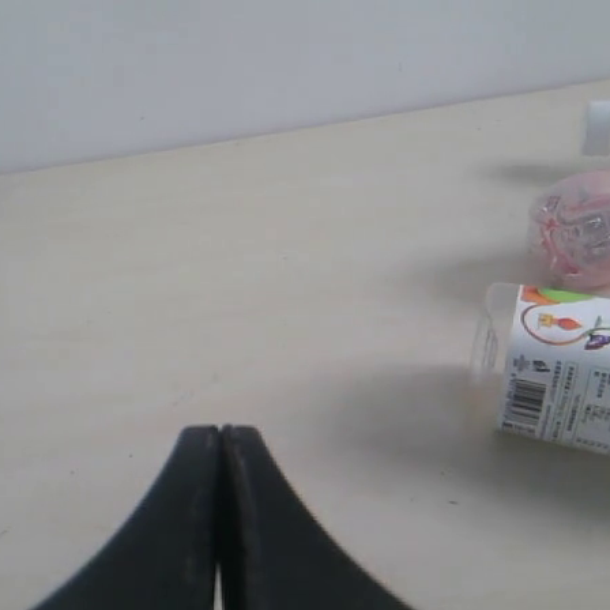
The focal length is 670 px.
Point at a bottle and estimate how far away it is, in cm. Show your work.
Location: (565, 361)
Opposite edges: (558, 442), (581, 294)
Size in the image = √((581 - 558)² + (442 - 294)²) = 150 px
Real size ≈ 6.8 cm
Depth = focal length × real size / size in the image = 670 × 6.8 / 150 = 30.4 cm
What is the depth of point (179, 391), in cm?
38.6
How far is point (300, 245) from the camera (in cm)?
49.4
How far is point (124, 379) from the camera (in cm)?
40.1
